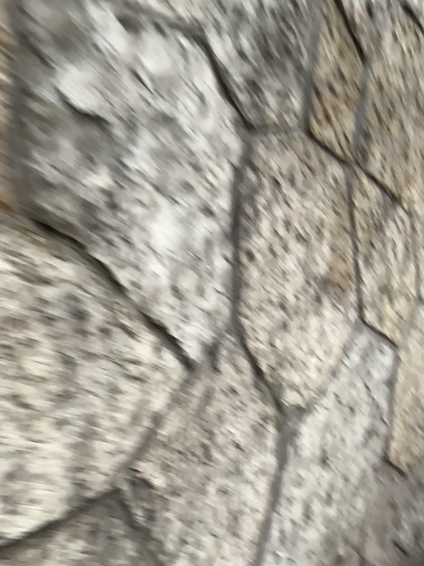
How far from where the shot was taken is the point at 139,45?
0.77 metres

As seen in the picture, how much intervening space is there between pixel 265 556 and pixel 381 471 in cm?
56

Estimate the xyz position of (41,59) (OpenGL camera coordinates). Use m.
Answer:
(-0.19, 0.25, -0.64)

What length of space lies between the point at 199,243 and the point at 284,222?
26cm

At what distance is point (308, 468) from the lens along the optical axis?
4.28 ft

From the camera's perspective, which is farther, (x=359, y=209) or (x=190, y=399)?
(x=359, y=209)

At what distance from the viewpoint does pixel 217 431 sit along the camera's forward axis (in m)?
1.00

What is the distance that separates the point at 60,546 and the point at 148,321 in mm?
324

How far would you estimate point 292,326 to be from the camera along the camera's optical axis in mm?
1155

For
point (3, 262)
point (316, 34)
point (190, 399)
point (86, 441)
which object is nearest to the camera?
point (3, 262)

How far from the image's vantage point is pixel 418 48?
1538mm

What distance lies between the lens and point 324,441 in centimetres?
133

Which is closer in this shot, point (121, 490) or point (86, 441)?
point (86, 441)

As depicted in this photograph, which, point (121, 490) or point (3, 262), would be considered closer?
point (3, 262)

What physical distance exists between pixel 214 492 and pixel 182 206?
51 cm

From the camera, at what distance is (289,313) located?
3.75 ft

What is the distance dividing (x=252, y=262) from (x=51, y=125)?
472 millimetres

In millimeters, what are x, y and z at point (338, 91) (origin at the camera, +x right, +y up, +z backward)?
(267, 406, -1213)

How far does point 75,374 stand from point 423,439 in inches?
50.1

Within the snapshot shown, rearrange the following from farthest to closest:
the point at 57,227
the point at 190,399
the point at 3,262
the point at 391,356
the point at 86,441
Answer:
the point at 391,356 > the point at 190,399 > the point at 86,441 > the point at 57,227 > the point at 3,262

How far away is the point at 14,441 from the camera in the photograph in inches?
26.7

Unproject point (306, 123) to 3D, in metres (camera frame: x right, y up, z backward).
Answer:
(0.18, 0.31, -1.12)

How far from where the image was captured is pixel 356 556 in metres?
1.57
